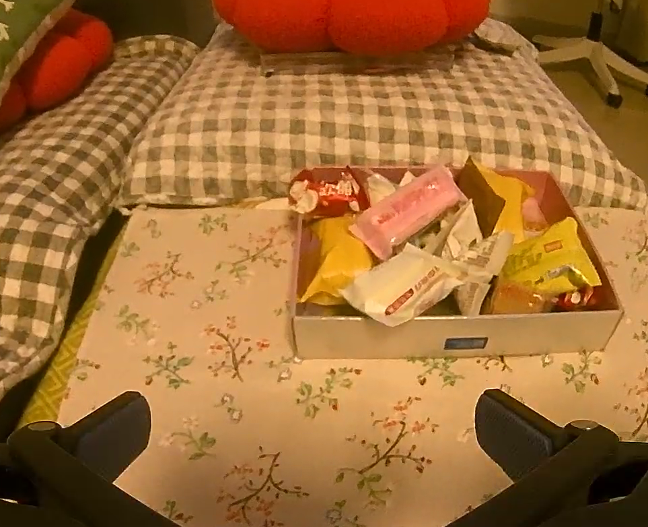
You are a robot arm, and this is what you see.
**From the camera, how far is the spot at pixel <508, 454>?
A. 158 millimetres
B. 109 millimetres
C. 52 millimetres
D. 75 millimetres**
B. 109 millimetres

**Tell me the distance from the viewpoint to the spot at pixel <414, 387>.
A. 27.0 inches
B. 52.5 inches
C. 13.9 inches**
C. 13.9 inches

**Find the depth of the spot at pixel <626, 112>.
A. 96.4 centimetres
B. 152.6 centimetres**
B. 152.6 centimetres

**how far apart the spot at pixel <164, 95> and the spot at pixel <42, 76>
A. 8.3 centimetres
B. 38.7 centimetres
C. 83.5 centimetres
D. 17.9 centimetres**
D. 17.9 centimetres

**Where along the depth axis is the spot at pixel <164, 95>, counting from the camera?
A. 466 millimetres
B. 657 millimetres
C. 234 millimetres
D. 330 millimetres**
B. 657 millimetres

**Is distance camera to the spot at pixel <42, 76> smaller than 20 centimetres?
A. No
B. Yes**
A. No

